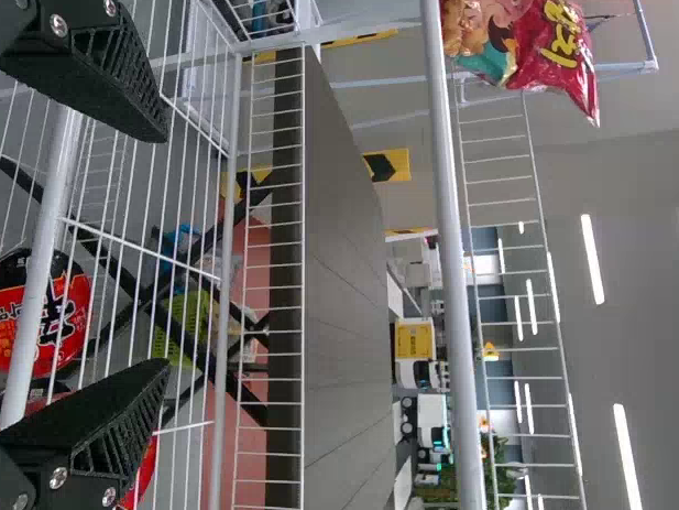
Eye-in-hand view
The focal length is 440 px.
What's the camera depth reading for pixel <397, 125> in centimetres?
It's 168cm away.
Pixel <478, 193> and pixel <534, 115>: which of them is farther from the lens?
Pixel <478, 193> is deeper.
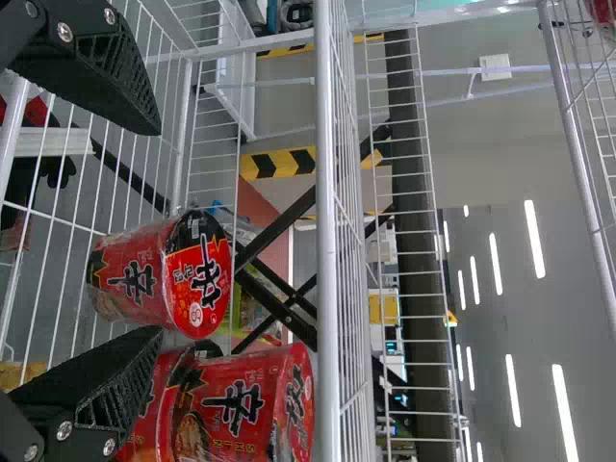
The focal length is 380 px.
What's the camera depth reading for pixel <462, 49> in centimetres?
It's 167cm away.
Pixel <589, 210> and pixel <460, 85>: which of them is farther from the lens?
Pixel <460, 85> is deeper.
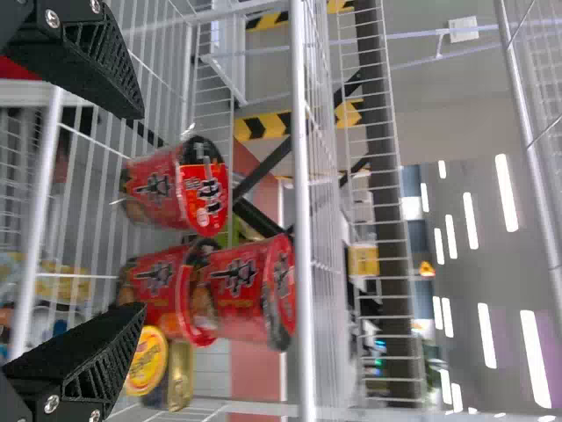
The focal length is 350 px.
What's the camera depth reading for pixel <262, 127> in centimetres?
It's 180cm away.
